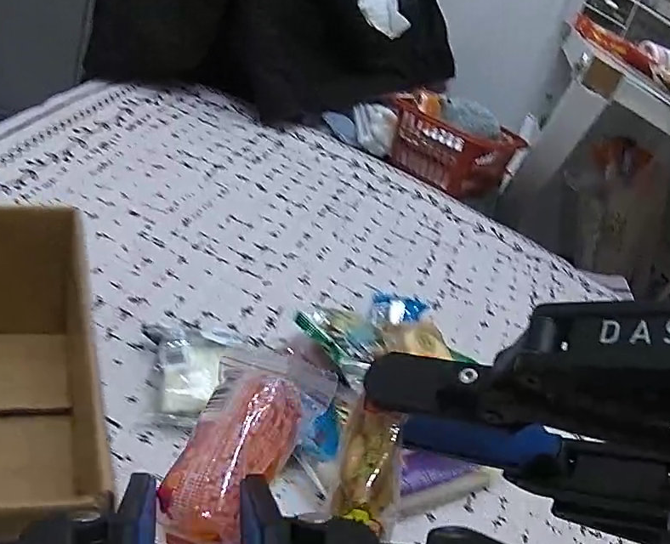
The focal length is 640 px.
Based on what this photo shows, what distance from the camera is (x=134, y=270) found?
1.458 ft

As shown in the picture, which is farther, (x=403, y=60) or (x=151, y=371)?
(x=403, y=60)

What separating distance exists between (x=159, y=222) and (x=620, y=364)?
0.43m

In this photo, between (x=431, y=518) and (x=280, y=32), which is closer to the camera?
(x=431, y=518)

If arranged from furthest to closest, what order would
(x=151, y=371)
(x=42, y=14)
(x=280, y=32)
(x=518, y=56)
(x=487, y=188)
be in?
(x=42, y=14) > (x=518, y=56) > (x=487, y=188) > (x=280, y=32) > (x=151, y=371)

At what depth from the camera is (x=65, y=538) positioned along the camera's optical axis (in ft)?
0.28

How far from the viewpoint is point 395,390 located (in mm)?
178

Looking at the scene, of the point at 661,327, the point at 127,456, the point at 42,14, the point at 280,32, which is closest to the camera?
the point at 661,327

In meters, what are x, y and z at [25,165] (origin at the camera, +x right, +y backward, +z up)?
(-0.266, -0.503, 0.099)

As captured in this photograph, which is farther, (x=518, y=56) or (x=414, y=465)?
(x=518, y=56)

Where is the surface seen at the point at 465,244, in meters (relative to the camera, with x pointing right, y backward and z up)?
(0.133, -0.633, 0.029)

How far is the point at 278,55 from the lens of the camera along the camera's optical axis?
2.205ft

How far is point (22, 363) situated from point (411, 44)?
2.253 feet

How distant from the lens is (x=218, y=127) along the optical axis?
2.147 ft

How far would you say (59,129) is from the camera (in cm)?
56.2

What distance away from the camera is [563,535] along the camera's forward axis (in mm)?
374

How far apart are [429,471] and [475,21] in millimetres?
899

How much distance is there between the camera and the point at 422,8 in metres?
0.84

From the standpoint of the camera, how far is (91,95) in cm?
63.5

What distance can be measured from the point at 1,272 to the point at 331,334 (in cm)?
20.6

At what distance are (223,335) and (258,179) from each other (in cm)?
24.0

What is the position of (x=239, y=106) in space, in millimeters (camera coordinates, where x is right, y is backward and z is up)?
(-105, -709, 192)

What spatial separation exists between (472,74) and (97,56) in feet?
2.15
